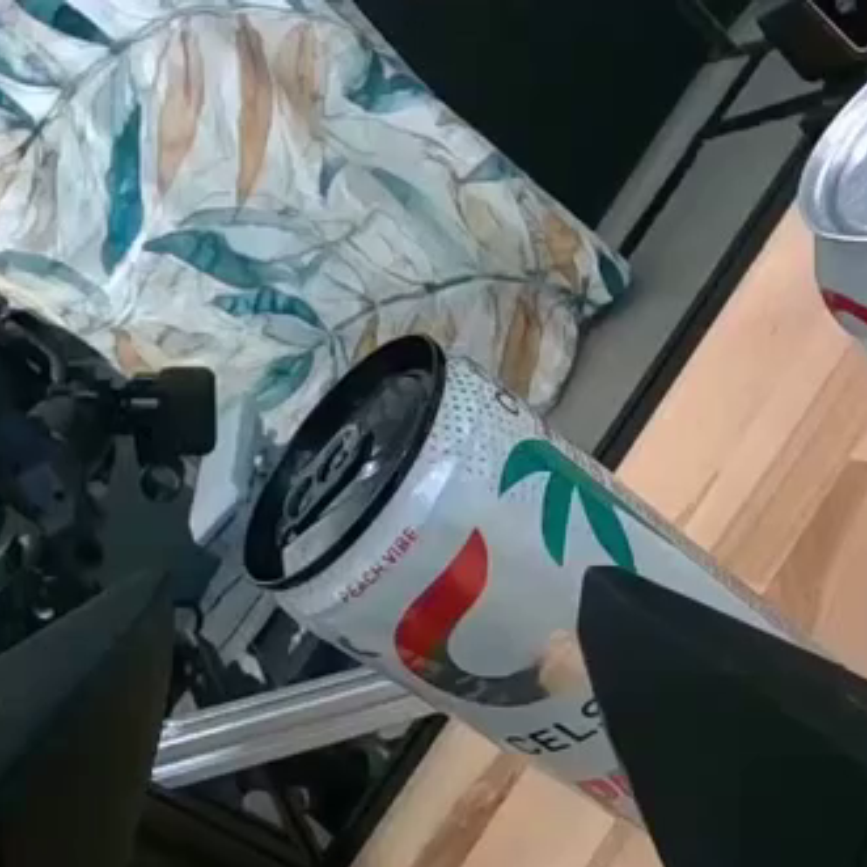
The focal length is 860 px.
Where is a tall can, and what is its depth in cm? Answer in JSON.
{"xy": [438, 519], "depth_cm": 13.2}
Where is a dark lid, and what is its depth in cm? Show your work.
Pixel: (357, 441)
Endpoints: (252, 578), (437, 347)
Size in pixels = √((437 - 252)² + (578 - 347)²) = 296 px
True size ≈ 5.1 cm
Distance from the camera = focal length × true size / size in pixels = 860 × 5.1 / 296 = 14.8 cm
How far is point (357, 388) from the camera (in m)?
0.16
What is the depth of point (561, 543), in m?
0.14
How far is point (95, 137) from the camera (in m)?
0.93
